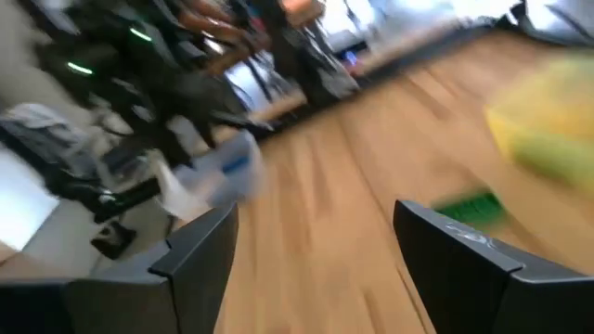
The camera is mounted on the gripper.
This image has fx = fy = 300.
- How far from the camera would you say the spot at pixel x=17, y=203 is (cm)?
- roughly 268.8 cm
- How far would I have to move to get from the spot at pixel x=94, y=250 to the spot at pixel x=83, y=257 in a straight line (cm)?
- roughly 9.0 cm
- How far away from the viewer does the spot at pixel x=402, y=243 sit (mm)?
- roughly 100 mm
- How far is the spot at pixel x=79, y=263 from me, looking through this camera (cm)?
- roughly 219.4 cm
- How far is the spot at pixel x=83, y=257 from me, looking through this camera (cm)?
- roughly 223.1 cm
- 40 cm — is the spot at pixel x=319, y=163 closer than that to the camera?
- nope
